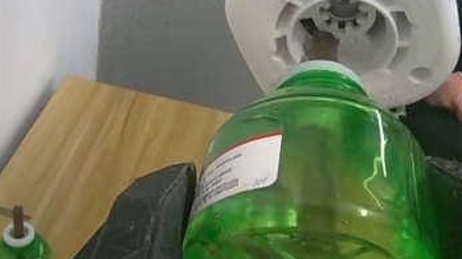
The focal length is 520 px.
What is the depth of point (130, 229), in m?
0.072
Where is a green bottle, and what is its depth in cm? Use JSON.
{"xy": [310, 247], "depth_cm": 7.8}
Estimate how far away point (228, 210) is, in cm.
7.9
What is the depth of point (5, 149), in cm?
48.0
